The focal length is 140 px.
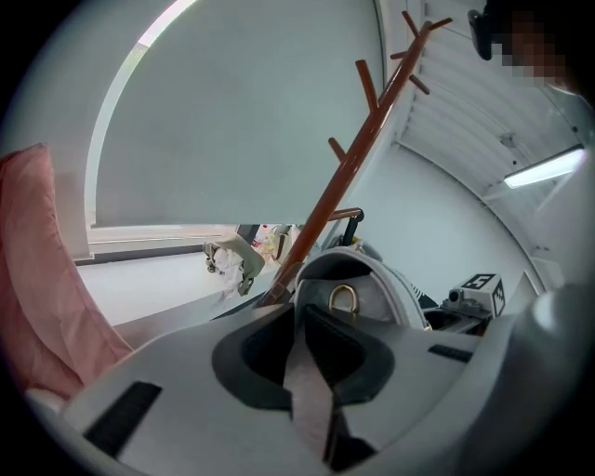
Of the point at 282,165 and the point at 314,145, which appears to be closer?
the point at 282,165

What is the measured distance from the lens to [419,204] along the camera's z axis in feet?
6.489

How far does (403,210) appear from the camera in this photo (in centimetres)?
210.3

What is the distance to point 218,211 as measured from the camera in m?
0.597

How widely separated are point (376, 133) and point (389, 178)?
260.6cm

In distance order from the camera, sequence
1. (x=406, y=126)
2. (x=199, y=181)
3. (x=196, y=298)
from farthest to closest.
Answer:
(x=406, y=126)
(x=196, y=298)
(x=199, y=181)

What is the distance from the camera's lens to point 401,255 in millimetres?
2164

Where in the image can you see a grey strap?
[312, 391]

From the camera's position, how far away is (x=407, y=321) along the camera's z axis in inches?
2.71

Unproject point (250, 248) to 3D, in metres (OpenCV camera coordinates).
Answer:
(-0.263, 0.060, 0.738)

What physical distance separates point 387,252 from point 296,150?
2.323 m

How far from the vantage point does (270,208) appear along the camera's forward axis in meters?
0.927

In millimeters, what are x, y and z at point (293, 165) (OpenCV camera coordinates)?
(-36, -454, 831)

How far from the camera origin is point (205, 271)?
650 mm

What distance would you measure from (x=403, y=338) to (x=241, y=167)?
0.692 m

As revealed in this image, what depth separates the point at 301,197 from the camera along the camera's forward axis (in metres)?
1.190

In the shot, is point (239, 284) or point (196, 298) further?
point (239, 284)

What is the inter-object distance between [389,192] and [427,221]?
0.857m
